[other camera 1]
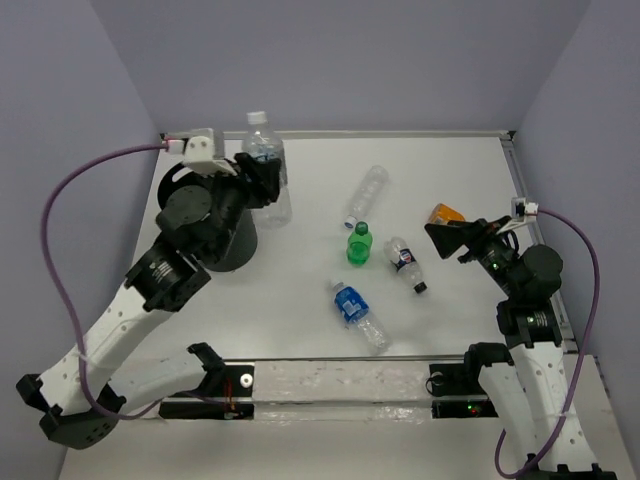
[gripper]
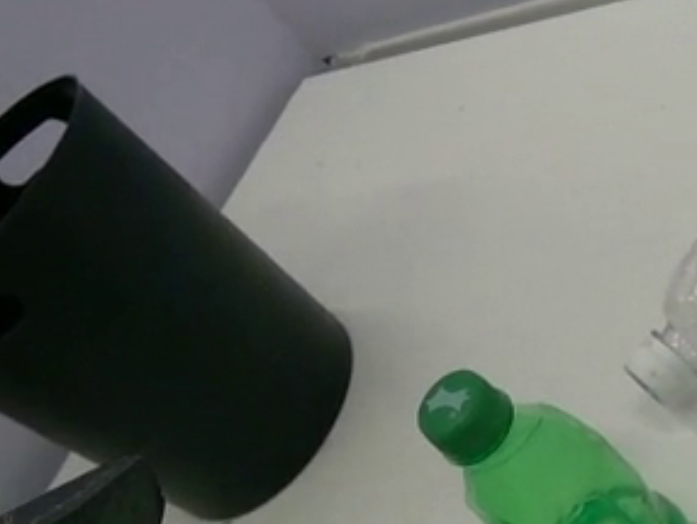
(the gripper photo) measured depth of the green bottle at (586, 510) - 34.3 centimetres
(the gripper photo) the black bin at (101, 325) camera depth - 54.9 centimetres
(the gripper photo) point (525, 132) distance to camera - 71.0 centimetres
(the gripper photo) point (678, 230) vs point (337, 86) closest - Point (678, 230)
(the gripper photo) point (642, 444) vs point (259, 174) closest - Point (642, 444)
